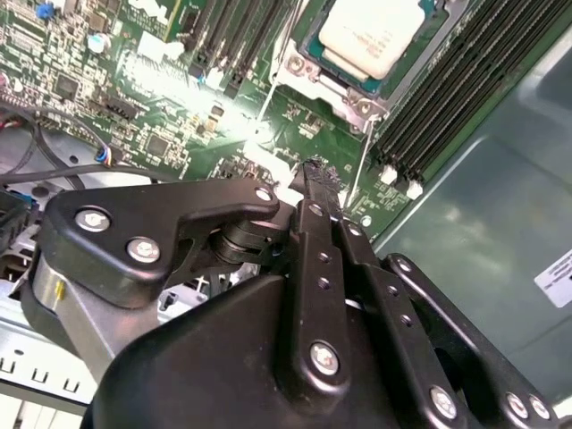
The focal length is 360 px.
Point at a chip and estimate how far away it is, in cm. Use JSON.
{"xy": [66, 87], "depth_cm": 20.2}
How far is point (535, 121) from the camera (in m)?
0.18
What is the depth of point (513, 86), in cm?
20.1
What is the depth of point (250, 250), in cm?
11.3
